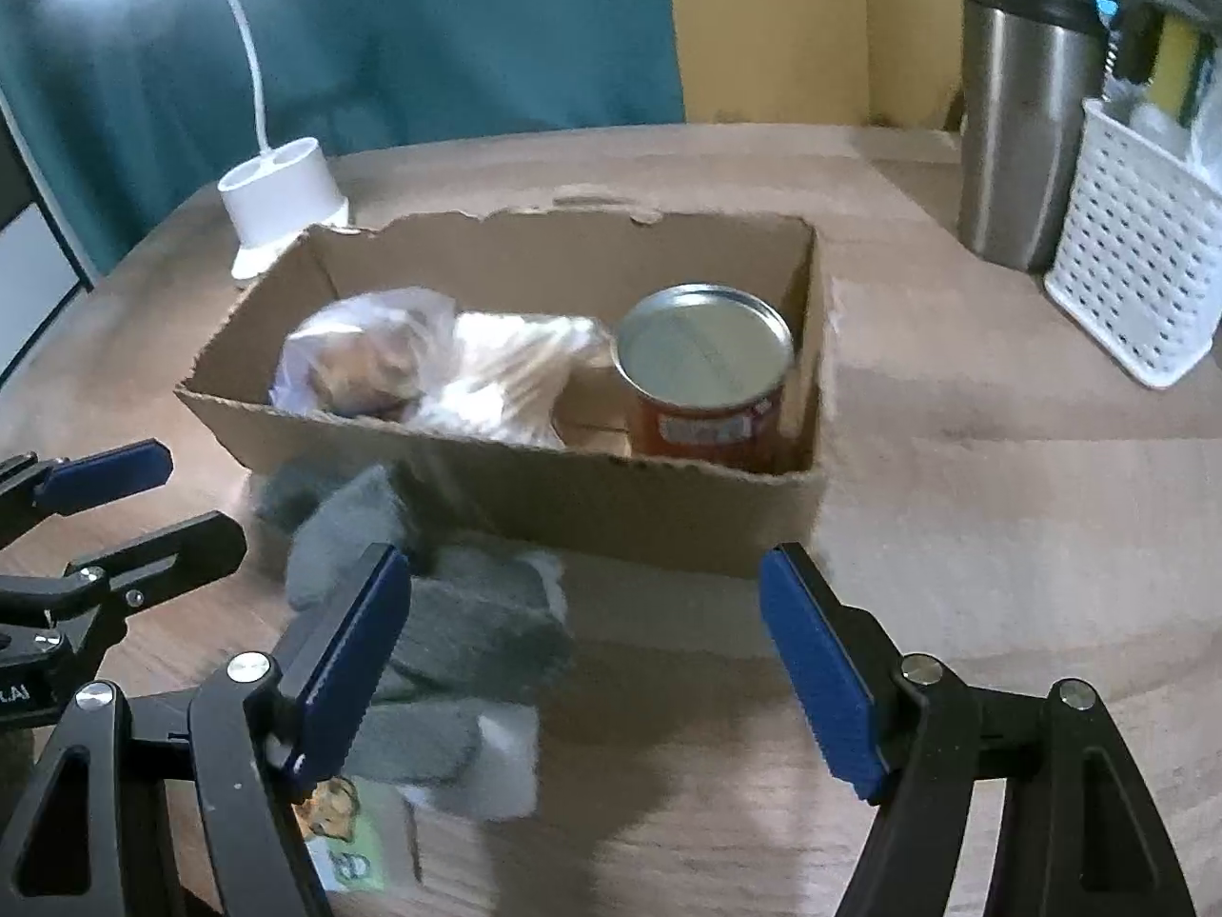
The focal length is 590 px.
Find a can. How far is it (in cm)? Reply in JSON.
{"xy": [705, 356], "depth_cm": 17.2}
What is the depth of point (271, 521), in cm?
19.6
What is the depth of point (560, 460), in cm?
15.6
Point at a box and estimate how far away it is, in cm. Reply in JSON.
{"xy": [568, 261], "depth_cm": 25.5}
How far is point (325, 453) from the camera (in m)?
0.20
